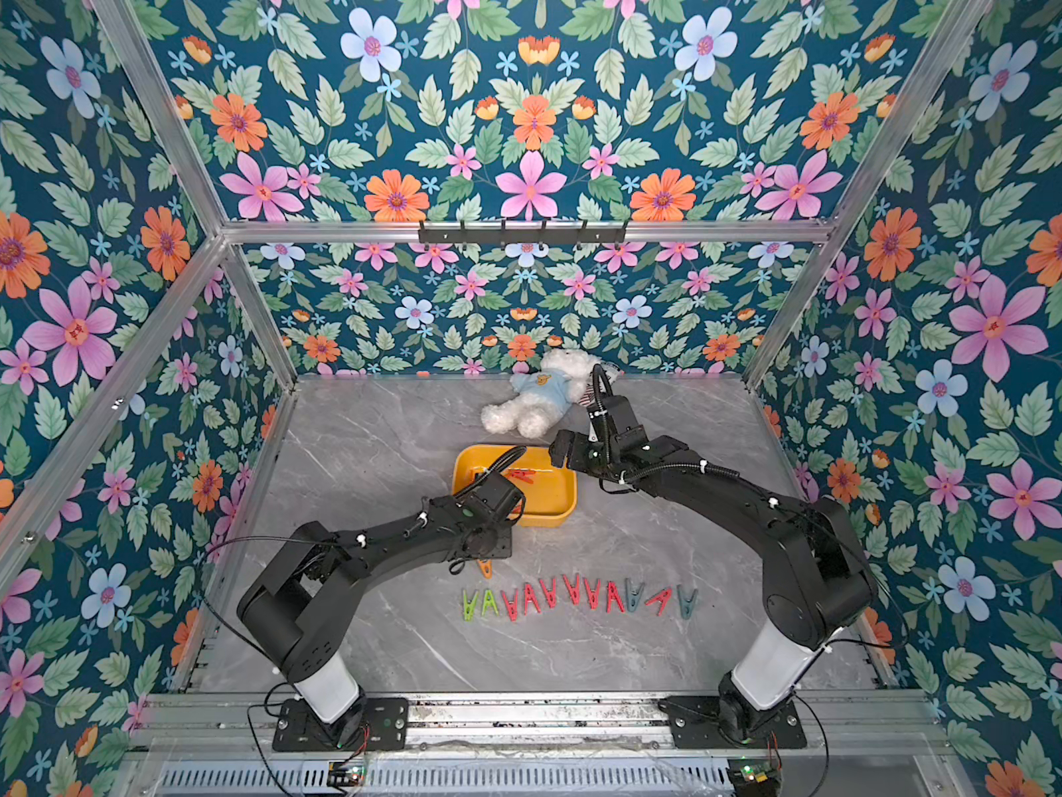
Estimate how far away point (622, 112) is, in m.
0.799
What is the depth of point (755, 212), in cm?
93.7
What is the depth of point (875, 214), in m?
0.873
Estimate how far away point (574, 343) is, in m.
1.195
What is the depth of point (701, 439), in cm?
111.1
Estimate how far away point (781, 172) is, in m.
0.879
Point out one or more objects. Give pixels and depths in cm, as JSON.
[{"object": "white vent grille", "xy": [650, 773], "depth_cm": 71.7}, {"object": "black hook rail", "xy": [464, 236], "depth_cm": 93.6}, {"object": "aluminium base rail", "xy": [162, 727], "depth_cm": 76.6}]
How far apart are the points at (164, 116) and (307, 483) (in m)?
0.682
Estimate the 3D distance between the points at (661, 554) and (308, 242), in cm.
93.3
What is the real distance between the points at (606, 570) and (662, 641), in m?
0.149
